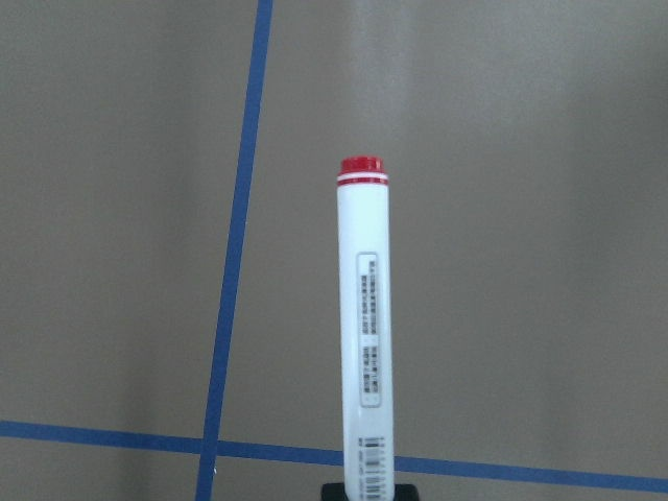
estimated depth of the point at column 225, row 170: 0.32 m.
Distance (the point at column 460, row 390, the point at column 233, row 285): 0.17 m.
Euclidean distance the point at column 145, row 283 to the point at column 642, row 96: 0.37 m.
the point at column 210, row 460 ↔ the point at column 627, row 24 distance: 0.42 m.
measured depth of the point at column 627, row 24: 0.35 m.
